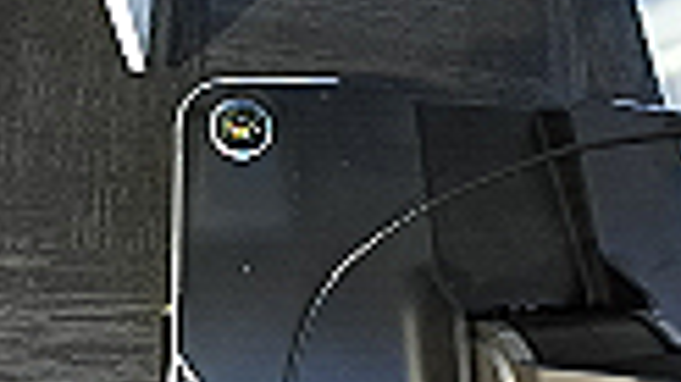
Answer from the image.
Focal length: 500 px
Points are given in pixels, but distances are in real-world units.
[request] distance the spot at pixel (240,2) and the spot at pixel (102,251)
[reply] ~406 mm
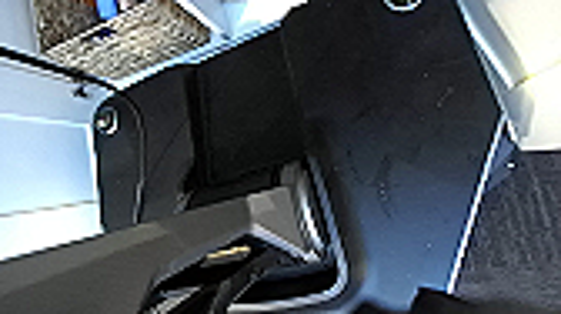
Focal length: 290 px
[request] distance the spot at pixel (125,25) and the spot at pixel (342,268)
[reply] ~577 mm
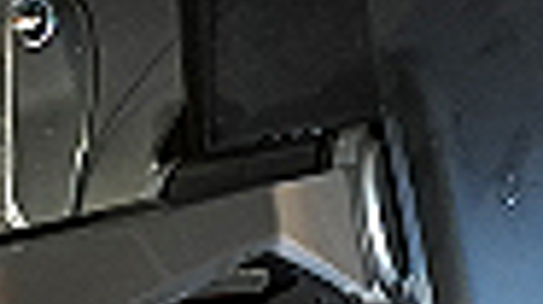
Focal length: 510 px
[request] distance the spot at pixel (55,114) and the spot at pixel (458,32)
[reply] ~415 mm
